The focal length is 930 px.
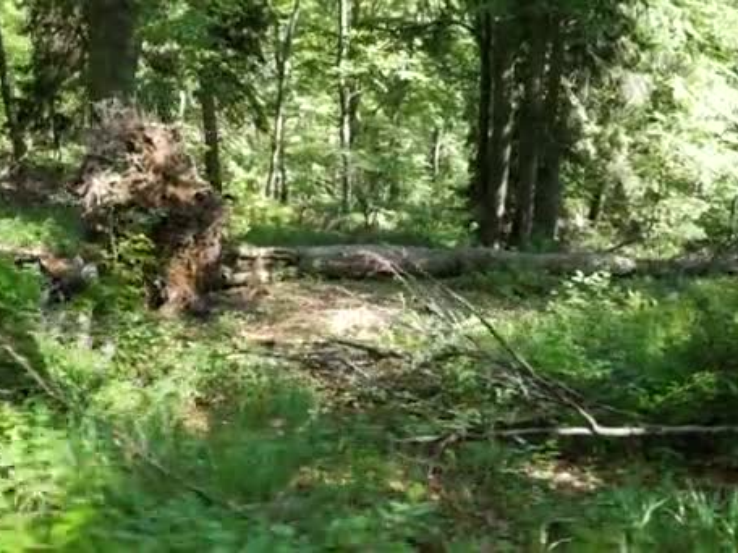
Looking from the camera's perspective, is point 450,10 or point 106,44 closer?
point 106,44

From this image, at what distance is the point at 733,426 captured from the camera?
5438 mm

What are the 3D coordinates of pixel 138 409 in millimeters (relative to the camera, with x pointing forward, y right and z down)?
(5727, -1421, 823)

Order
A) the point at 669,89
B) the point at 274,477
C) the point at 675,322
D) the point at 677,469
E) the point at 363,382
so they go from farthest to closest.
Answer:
1. the point at 669,89
2. the point at 675,322
3. the point at 363,382
4. the point at 677,469
5. the point at 274,477

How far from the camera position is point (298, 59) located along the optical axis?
79.1 feet

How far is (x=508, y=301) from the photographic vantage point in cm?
1134

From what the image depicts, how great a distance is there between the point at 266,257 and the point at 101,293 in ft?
12.6

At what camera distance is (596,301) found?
9815mm

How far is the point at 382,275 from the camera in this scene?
12202 millimetres

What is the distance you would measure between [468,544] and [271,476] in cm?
95

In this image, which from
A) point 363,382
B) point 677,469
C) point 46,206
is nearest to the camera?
point 677,469

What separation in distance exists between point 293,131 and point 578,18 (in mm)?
18172

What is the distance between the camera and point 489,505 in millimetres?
4725

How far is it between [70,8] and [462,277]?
8360mm

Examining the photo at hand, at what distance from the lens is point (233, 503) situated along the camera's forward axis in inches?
143

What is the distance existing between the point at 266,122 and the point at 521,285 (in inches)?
407

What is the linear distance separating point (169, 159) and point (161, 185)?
0.30 meters

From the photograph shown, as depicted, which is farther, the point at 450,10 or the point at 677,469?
the point at 450,10

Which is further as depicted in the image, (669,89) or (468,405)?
(669,89)

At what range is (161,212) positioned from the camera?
29.7 feet

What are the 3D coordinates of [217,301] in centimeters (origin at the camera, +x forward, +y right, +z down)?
(987, -161, 27)

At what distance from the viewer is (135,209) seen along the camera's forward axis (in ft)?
29.5

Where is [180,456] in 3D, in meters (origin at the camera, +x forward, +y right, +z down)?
(4.38, -0.89, 0.85)
